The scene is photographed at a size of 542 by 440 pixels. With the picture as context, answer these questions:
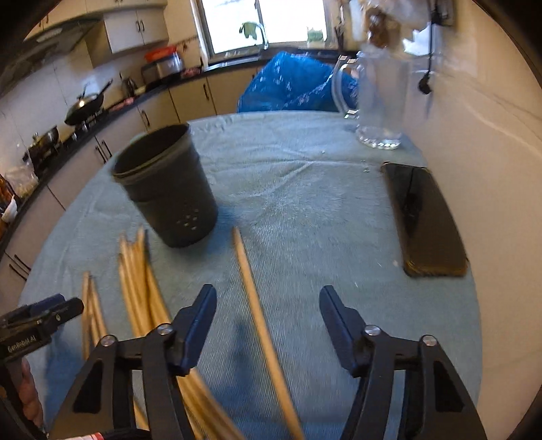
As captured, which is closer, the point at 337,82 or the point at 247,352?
the point at 247,352

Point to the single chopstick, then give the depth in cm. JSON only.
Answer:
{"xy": [257, 315], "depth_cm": 14.6}

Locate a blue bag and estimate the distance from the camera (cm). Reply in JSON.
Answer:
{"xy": [295, 85], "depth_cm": 55.5}

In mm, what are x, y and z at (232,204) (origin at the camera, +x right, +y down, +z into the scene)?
(-39, -33, 229)

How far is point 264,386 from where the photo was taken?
115mm

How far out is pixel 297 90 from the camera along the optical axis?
1.864ft

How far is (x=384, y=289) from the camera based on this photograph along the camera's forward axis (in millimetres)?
146

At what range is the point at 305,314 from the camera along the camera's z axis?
14.6 cm

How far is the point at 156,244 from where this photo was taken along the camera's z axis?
20.9 centimetres

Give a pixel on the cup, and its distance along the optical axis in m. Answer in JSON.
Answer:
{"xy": [169, 190], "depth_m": 0.149}

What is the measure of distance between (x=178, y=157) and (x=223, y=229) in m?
0.091

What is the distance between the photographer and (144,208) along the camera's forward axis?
0.525 feet

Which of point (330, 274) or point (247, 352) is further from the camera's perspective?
point (330, 274)

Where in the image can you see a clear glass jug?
[376,102]

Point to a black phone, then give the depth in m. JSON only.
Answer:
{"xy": [423, 217], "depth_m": 0.174}

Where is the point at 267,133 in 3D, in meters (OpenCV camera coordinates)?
(0.000, -0.175, 0.333)

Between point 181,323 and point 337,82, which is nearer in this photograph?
point 181,323

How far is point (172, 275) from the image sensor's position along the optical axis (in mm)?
182

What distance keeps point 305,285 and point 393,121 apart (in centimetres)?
27.8

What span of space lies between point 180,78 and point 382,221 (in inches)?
67.96

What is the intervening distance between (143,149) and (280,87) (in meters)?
0.576

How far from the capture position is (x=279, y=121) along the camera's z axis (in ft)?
1.189
